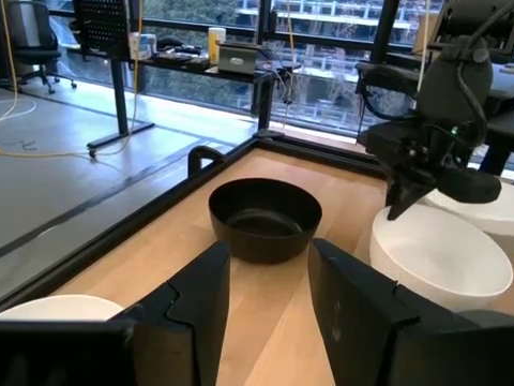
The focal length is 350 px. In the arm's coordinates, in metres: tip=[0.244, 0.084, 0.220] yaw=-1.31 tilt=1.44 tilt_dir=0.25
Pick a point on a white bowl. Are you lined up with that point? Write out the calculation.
White bowl: at (433, 252)
Where the gripper would land if lowered vertically: below the image
Gap right in the image ~ 0.253 m
Gap up in the image ~ 0.272 m
Image right, in the arm's axes = (cos(yaw), sin(yaw)) = (cos(-1.31), sin(-1.31)) = (0.258, -0.966)
Image up, in the arm's axes = (-sin(yaw), cos(yaw)) = (0.966, 0.258)
Move = gap right * image right + gap up * image up = 0.253 * (0.258, -0.966) + 0.272 * (0.966, 0.258) = (0.328, -0.174) m
Target = tip + move = (0.244, 0.084) + (0.328, -0.174) = (0.572, -0.090) m
Length of the move = sqrt(0.328**2 + (-0.174)**2) = 0.371 m
Lined up (within 0.02 m)? 0.371 >= 0.02, so no
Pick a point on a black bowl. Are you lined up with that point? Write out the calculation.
Black bowl: at (266, 213)
Where the gripper would land if lowered vertically: below the image
Gap right in the image ~ 0.048 m
Gap up in the image ~ 0.394 m
Image right, in the arm's axes = (cos(yaw), sin(yaw)) = (cos(-1.31), sin(-1.31)) = (0.258, -0.966)
Image up, in the arm's axes = (-sin(yaw), cos(yaw)) = (0.966, 0.258)
Move = gap right * image right + gap up * image up = 0.048 * (0.258, -0.966) + 0.394 * (0.966, 0.258) = (0.393, 0.055) m
Target = tip + move = (0.244, 0.084) + (0.393, 0.055) = (0.637, 0.139) m
Length of the move = sqrt(0.393**2 + 0.055**2) = 0.397 m
Lined up (within 0.02 m)? 0.397 >= 0.02, so no
